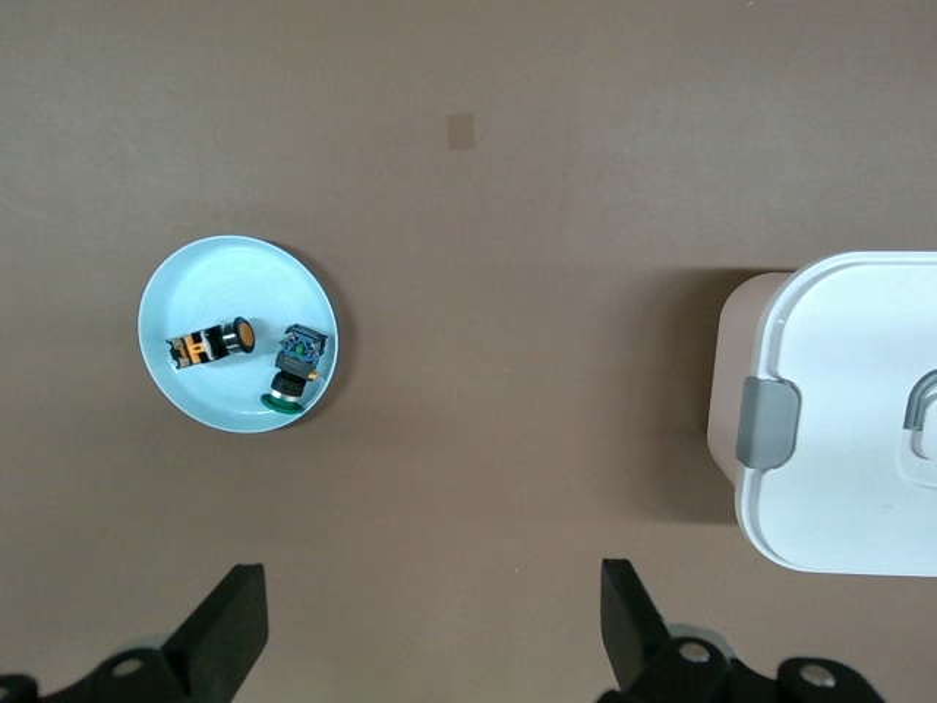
Ignore everything else; how wide is the light blue plate?
1. 34.6 centimeters
2. 18.7 centimeters
Answer: 2.
How far does the light blue plate at (163, 286) sit from the orange switch at (211, 343)?
1. 7.8 centimeters
2. 14.4 centimeters
3. 26.5 centimeters
Answer: 1.
